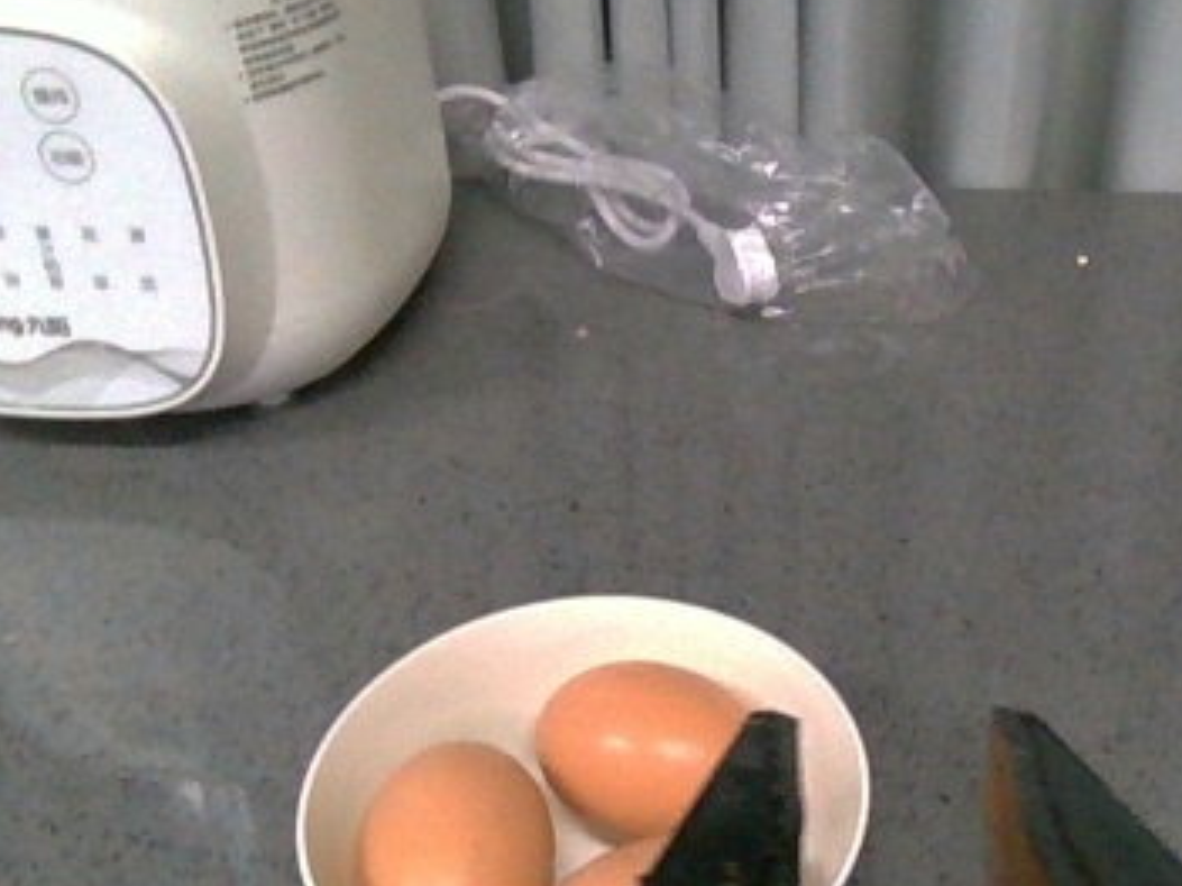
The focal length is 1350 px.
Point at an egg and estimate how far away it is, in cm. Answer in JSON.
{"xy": [456, 867], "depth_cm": 27.3}
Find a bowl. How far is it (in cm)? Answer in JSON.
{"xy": [486, 675], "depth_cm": 32.6}
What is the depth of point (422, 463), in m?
0.476
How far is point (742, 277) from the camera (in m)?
0.566
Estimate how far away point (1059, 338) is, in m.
0.561
